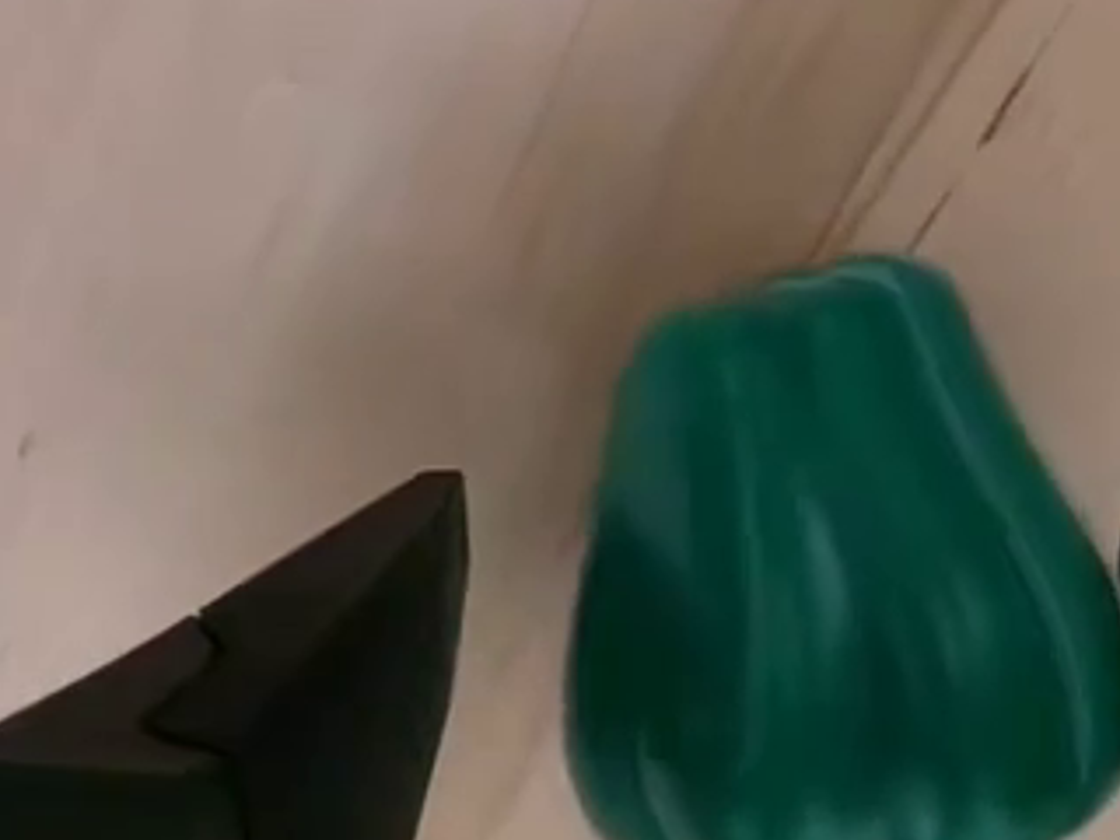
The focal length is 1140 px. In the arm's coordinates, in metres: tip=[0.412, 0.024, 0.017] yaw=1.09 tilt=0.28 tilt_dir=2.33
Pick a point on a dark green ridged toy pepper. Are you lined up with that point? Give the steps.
Dark green ridged toy pepper: at (845, 586)
Spot straight below the gripper: (796, 533)
Offset right in the image: about 0.001 m
Offset up in the image: about 0.000 m
Image right, in the arm's axes = (cos(yaw), sin(yaw)) = (cos(1.09), sin(1.09)) = (0.462, 0.887)
Image up, in the arm's axes = (-sin(yaw), cos(yaw)) = (-0.887, 0.462)
Move = offset right * image right + offset up * image up = 0.001 * (0.462, 0.887) + 0.000 * (-0.887, 0.462) = (0.000, 0.001) m
Target = tip + move = (0.412, 0.024) + (0.000, 0.001) = (0.412, 0.025) m
Length of the move = sqrt(0.000^2 + 0.001^2) = 0.001 m
Lined up (within 0.02 m)? 0.001 < 0.02, so yes
